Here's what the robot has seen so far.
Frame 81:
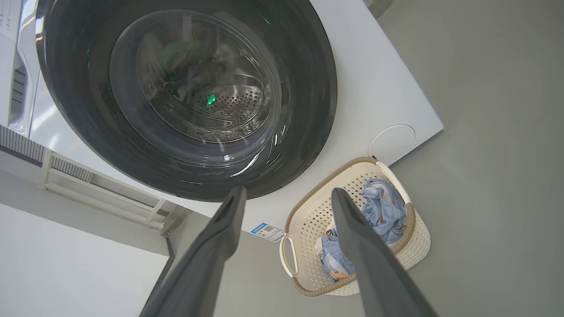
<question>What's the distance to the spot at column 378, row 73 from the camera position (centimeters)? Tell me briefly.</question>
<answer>Looks like 38.3 cm.</answer>
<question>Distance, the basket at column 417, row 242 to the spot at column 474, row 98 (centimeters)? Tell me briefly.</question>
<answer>36.0 cm</answer>
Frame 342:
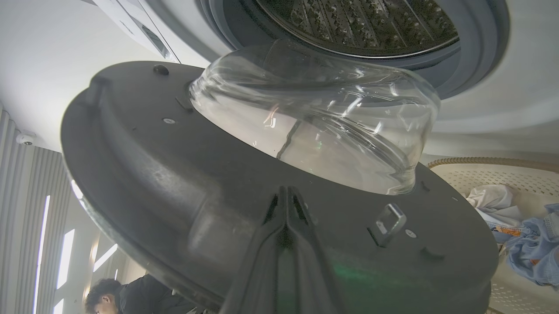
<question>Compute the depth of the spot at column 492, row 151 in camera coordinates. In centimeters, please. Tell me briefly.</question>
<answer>It's 36.4 cm away.</answer>
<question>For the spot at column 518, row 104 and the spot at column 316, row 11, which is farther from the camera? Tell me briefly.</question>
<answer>It's the spot at column 316, row 11.</answer>
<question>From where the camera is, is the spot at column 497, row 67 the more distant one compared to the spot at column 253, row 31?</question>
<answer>nope</answer>
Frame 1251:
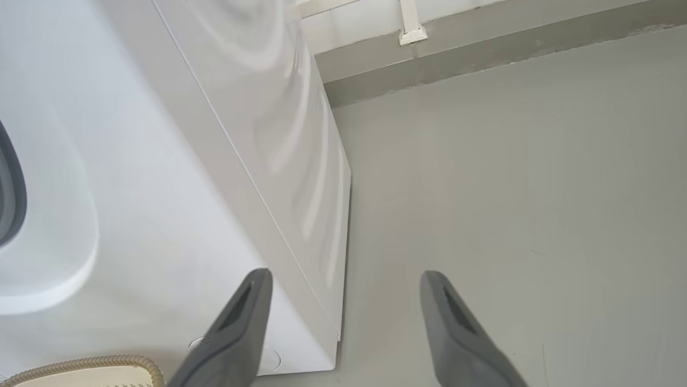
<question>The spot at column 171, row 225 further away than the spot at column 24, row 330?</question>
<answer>nope</answer>
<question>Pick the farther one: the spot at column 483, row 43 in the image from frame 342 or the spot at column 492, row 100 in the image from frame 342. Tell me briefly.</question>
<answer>That's the spot at column 492, row 100 in the image from frame 342.</answer>
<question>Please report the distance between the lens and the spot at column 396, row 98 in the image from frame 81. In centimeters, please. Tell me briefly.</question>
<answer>Its depth is about 41.8 cm.</answer>
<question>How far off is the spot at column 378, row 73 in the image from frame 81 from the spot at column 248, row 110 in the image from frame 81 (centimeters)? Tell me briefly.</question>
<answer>Roughly 25.8 cm in a straight line.</answer>
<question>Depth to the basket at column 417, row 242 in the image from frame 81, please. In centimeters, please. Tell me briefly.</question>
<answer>It's 35.1 cm away.</answer>
